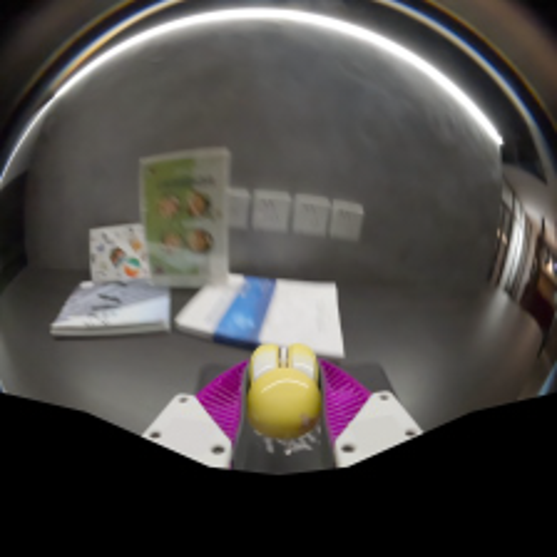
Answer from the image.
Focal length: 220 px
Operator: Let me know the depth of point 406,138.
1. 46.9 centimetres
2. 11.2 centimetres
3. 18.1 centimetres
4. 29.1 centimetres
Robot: 1.
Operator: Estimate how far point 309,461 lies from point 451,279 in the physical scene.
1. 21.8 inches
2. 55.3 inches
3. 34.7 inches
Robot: 3.
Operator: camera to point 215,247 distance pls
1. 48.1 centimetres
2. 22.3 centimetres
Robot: 1.
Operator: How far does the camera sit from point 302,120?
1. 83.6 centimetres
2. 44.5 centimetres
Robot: 2.
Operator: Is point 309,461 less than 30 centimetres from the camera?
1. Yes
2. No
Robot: 1.
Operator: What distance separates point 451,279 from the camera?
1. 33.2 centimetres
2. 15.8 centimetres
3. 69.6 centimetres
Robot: 3.
